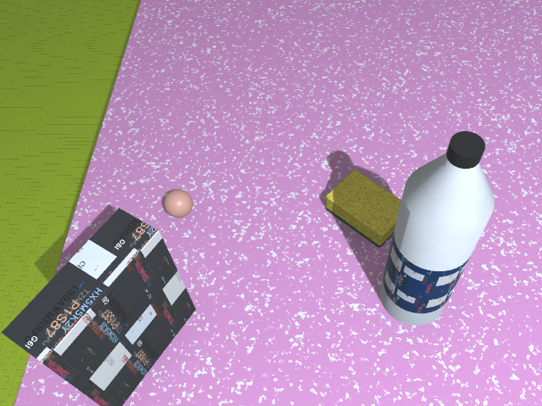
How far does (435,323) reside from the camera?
69.0 centimetres

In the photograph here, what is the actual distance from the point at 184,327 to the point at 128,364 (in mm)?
105

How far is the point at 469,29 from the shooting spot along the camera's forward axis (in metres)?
1.018

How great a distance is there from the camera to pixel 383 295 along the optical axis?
2.278ft

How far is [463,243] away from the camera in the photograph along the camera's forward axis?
20.37 inches

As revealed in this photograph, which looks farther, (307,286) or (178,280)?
(307,286)

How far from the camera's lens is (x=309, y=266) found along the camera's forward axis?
0.751 meters

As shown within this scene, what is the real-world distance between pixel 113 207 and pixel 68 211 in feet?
3.705

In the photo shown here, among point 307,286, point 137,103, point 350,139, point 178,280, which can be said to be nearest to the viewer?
point 178,280

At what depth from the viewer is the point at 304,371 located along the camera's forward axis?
667 millimetres

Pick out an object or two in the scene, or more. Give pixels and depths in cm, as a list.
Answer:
- box [107,311]: 53.8 cm
- bottle [437,231]: 50.4 cm
- ball [178,203]: 78.2 cm
- sponge [364,207]: 75.9 cm

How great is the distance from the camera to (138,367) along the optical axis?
2.137 ft

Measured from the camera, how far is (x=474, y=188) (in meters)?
0.481

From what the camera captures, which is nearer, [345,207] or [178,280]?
[178,280]

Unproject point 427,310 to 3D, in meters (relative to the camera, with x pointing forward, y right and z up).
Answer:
(0.651, 0.194, -0.134)

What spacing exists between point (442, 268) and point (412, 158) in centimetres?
32.7

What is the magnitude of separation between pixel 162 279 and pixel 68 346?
0.438ft

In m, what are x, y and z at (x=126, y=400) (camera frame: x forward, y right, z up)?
(0.661, -0.181, -0.247)
